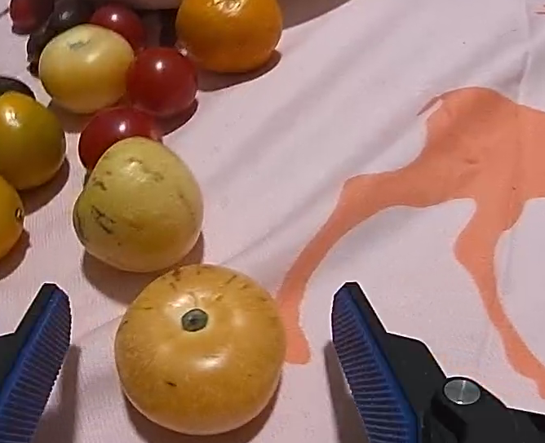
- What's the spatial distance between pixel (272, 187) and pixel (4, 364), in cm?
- about 11.4 cm
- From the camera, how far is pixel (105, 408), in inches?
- about 5.0 in
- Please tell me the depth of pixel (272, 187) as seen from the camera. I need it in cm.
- about 17.5 cm
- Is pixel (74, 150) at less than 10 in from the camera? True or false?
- true
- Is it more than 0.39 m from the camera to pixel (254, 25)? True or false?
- false
